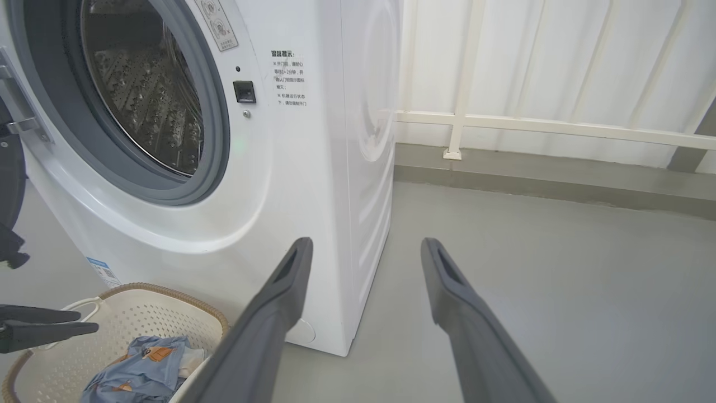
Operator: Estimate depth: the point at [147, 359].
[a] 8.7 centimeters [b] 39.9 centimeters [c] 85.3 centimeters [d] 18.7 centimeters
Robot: b
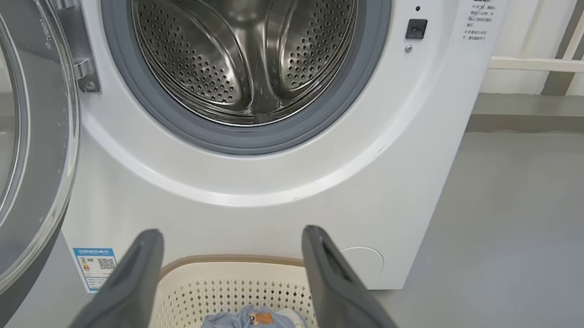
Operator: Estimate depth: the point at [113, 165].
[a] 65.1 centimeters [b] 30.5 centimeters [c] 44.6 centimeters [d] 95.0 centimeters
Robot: c
